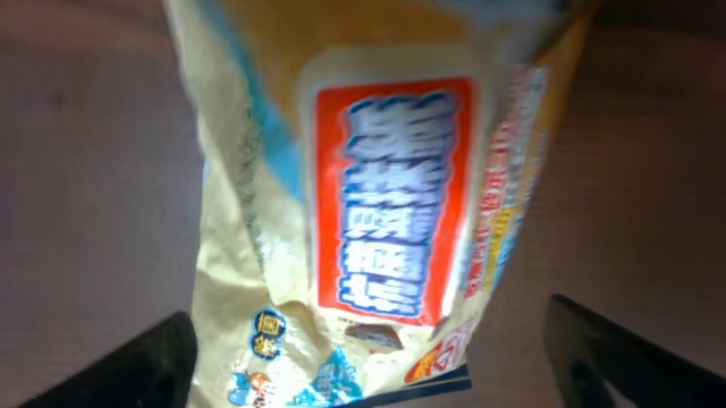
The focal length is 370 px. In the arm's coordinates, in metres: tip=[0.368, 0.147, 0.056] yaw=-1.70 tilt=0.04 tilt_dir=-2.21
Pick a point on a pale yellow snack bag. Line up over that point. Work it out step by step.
Pale yellow snack bag: at (379, 102)
Where the gripper would land: (357, 292)
Error right in the image ≈ 0.004 m
Error up in the image ≈ 0.059 m
Image right, in the arm's axes = (cos(yaw), sin(yaw)) = (cos(-1.70), sin(-1.70)) = (-0.129, -0.992)
Image up, in the arm's axes = (-sin(yaw), cos(yaw)) = (0.992, -0.129)
Move = error right × image right + error up × image up = 0.004 × (-0.129, -0.992) + 0.059 × (0.992, -0.129) = (0.058, -0.012) m
Target = tip + move = (0.368, 0.147) + (0.058, -0.012) = (0.426, 0.135) m
Distance to move = √(0.058² + (-0.012)²) = 0.059 m
Lined up already (within 0.02 m)? 0.059 ≥ 0.02, so no
